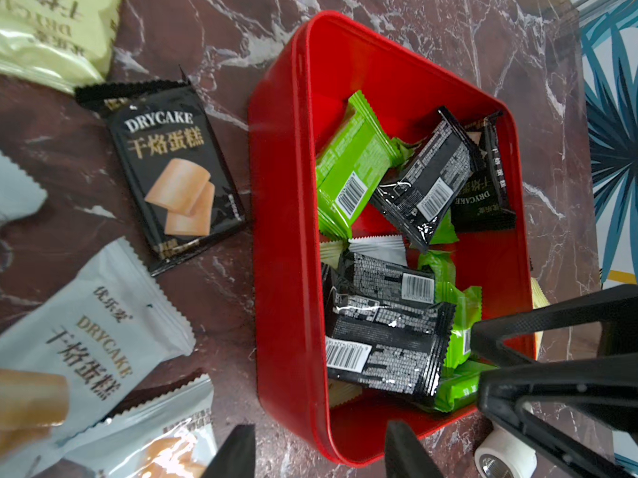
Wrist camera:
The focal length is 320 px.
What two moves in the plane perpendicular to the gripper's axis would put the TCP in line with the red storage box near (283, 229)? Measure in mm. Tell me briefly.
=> Adjust 15 mm to the left and 35 mm up.
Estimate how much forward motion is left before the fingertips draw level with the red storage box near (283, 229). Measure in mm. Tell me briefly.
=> Around 68 mm to go.
